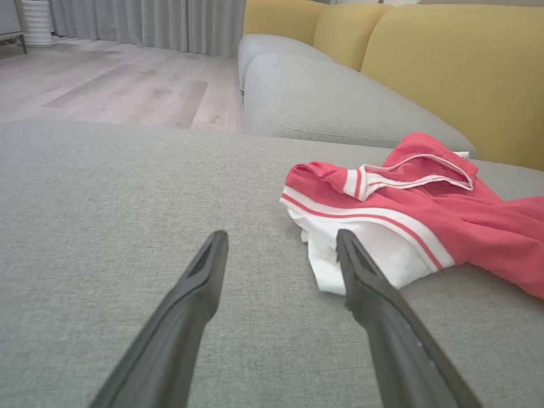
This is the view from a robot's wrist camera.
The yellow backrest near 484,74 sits 73 cm from the camera.
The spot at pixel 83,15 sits 300 cm from the camera.
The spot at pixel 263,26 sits 244 cm from the camera.
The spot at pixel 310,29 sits 246 cm from the camera.
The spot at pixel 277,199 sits 26 cm from the camera.
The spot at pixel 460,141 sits 68 cm from the camera.
